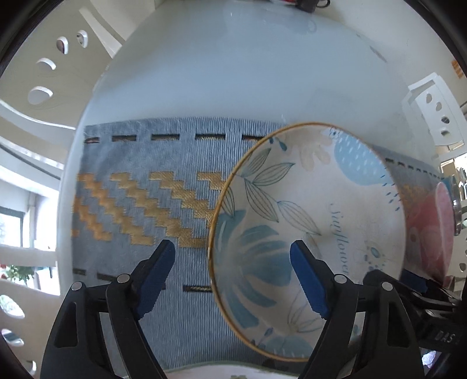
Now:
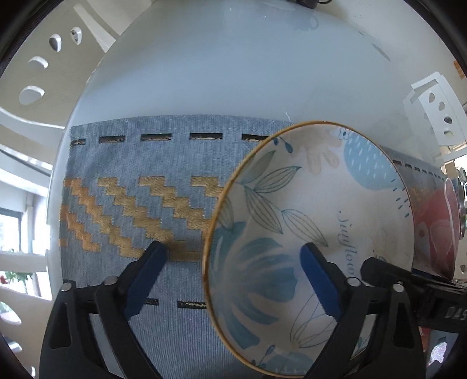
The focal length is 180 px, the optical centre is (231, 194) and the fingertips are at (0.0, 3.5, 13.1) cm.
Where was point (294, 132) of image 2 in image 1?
[288, 132]
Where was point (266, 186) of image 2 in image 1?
[263, 180]
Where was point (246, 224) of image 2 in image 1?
[245, 213]
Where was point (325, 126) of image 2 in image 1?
[316, 127]
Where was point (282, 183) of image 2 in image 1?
[278, 177]
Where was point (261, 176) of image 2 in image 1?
[259, 171]
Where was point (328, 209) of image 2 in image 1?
[320, 201]
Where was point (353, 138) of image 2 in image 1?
[343, 137]
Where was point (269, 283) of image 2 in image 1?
[267, 267]
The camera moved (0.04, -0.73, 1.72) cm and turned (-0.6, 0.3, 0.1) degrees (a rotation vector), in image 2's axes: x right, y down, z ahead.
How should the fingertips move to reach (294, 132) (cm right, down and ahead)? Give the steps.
Same point in image 1: (288, 132)
Lens distortion: small
Without the rotation = (288, 132) rotated by (0.6, -0.3, -0.1) degrees = (287, 130)
Shift in x = 287 - 294 = -7 px, too small to triangulate
Depth ~ 11.4 cm
Right of the camera ~ 4.4 cm
Down from the camera ~ -4.3 cm
Offset = (right, down, depth) - fingertips = (4.4, -4.3, 11.4) - (0.0, 3.5, 13.1) = (4.4, -7.8, -1.7) cm
If I closed now, would that point be between the fingertips? no
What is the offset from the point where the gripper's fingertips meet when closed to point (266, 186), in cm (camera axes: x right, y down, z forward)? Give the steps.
Same point in image 1: (263, 180)
Lens distortion: small
Without the rotation = (263, 180) rotated by (0.6, -0.3, -0.1) degrees = (262, 178)
Shift in y = 178 - 186 = -8 px, too small to triangulate
Depth ~ 11.5 cm
Right of the camera = (x - centre x) * depth / focal length = (266 - 231) * 11.5 / 180 = 2.2 cm
Down from the camera = (y - centre y) * depth / focal length = (186 - 194) * 11.5 / 180 = -0.5 cm
Offset = (right, down, depth) - fingertips = (2.2, -0.5, 11.5) - (0.0, 3.5, 13.1) = (2.2, -4.0, -1.6) cm
If I closed now, would that point be between the fingertips? no
